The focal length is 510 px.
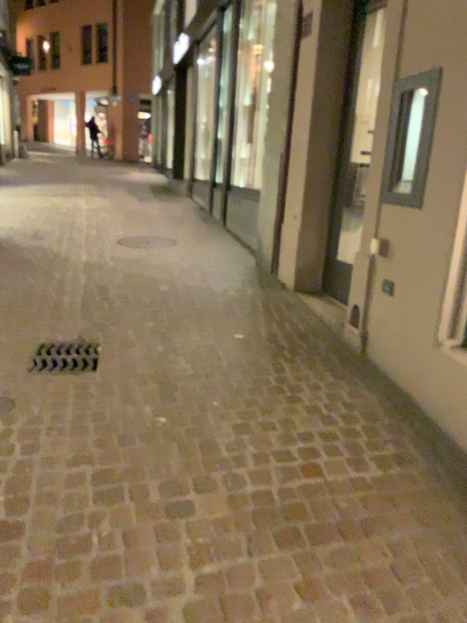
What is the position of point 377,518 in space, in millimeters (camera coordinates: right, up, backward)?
(512, -757, -1805)

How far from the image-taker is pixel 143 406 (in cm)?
244

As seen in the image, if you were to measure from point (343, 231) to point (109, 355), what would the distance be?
246 centimetres

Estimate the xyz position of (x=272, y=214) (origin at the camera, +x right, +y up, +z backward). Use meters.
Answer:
(0.39, 0.88, -4.95)

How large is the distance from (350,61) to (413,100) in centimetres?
165

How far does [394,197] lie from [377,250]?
0.34 metres

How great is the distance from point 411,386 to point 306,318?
1.17 meters

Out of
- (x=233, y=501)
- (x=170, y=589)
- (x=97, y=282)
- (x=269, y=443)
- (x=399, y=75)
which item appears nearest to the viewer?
(x=170, y=589)

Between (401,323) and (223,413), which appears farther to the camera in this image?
(401,323)

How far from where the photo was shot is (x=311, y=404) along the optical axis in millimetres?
2527

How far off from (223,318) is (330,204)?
5.03 ft

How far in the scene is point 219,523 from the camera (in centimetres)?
175

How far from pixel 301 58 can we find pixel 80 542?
12.7 feet

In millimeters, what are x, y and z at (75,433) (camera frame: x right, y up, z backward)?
(-682, -557, -2211)

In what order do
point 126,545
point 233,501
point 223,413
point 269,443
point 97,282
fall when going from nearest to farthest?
point 126,545 → point 233,501 → point 269,443 → point 223,413 → point 97,282

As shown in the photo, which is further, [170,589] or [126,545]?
[126,545]

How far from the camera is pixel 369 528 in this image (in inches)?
69.3

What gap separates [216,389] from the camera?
8.63 ft

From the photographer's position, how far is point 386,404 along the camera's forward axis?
8.38 feet

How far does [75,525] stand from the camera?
1.71 m

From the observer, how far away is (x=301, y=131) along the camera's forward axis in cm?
419

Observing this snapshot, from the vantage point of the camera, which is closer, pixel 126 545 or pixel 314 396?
pixel 126 545

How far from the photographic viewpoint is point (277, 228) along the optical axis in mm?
4867
